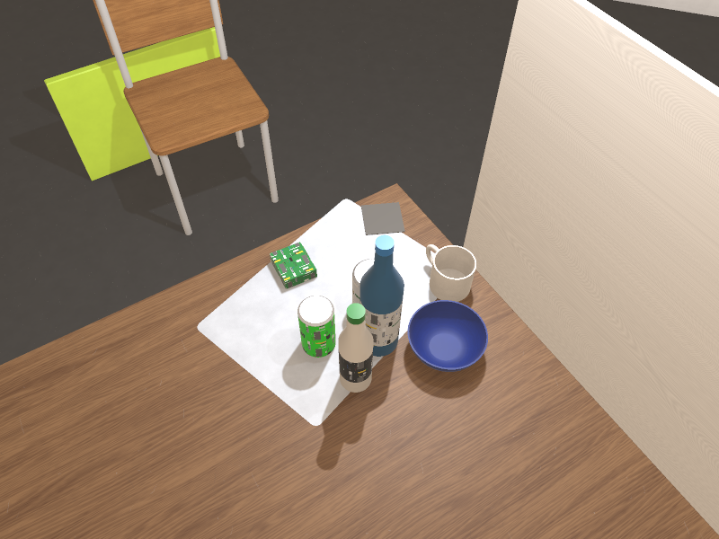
Looking at this photo, what's the depth of pixel x=353, y=284 in meters?
=> approximately 1.191 meters
Is the bottle @ x=355, y=351 set back farther from the camera than the tile @ x=382, y=218? True or false?
=> false
Need the closer of pixel x=25, y=497 and the bowl @ x=448, y=335 to the camera.
=> pixel x=25, y=497
